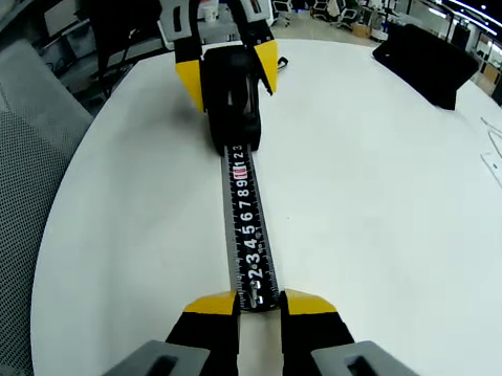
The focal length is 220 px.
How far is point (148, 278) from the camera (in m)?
0.131
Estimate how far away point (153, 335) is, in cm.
10.7
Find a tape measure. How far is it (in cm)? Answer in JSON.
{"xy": [251, 258], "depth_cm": 13.1}
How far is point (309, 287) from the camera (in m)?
0.127
